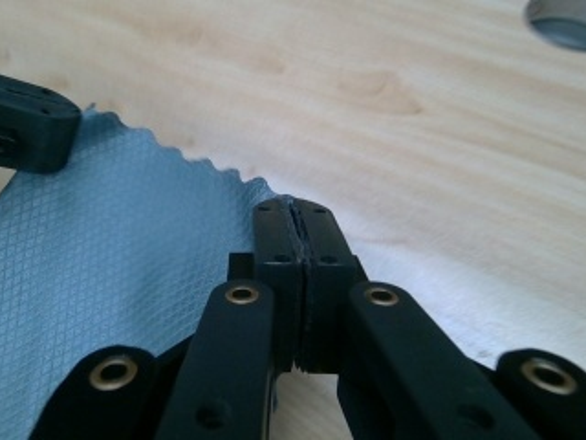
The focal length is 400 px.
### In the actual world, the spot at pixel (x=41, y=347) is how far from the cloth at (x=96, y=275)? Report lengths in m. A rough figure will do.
roughly 0.03 meters

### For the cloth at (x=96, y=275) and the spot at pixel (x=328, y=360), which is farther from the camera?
The cloth at (x=96, y=275) is the more distant one.

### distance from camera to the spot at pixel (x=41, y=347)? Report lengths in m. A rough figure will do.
The depth is 0.11 meters.

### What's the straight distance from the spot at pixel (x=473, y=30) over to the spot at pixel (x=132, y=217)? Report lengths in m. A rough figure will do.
Roughly 0.18 meters in a straight line.

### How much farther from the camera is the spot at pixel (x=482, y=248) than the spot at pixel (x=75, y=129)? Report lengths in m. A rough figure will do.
Something like 0.03 meters.

